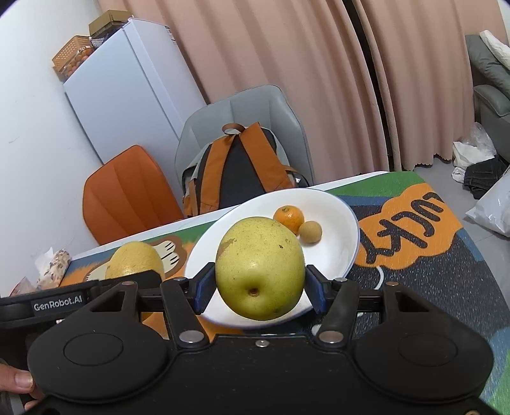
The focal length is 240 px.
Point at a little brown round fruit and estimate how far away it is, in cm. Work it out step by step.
Position in the image: (310, 232)
Opposite edges: (298, 232), (322, 232)
Span in the image = 322 − 298 = 24 px
Actual span ≈ 2.9 cm
Depth = focal length × actual span / span in the image = 240 × 2.9 / 24 = 29.0 cm
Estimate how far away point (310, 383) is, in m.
0.04
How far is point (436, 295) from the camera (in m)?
0.16
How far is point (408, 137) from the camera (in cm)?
126.0
